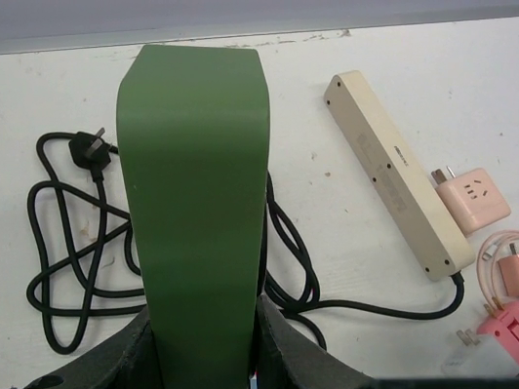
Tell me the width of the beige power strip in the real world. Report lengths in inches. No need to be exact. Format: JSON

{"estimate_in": 2}

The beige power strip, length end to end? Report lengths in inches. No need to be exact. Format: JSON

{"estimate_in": 10}

